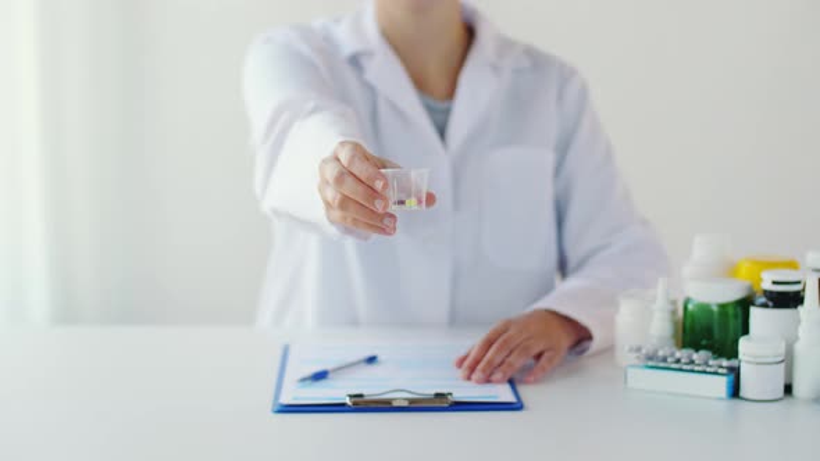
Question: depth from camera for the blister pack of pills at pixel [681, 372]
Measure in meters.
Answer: 1.427 meters

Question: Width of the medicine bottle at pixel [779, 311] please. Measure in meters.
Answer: 0.045 meters

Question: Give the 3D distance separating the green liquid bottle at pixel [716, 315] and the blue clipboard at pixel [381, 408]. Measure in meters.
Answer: 0.352 meters

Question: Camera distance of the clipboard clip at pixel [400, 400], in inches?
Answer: 54.4 inches

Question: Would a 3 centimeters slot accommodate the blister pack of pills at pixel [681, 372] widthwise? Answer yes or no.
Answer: no

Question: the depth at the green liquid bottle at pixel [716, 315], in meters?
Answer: 1.470 meters

